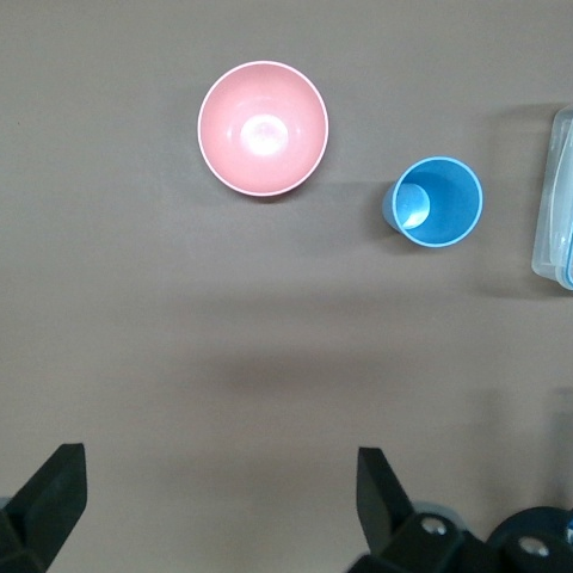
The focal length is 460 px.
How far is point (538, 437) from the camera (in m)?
0.566
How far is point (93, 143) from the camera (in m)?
0.540
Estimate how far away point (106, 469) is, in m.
0.594
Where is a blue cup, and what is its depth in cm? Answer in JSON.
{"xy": [435, 202], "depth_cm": 51.6}
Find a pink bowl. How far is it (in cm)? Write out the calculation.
Location: (262, 122)
Edge pixels: (263, 61), (263, 195)
Size in pixels = 195 - 61 = 134 px
Real size ≈ 13.7 cm
Distance = focal length × real size / size in pixels = 460 × 13.7 / 134 = 47.0 cm
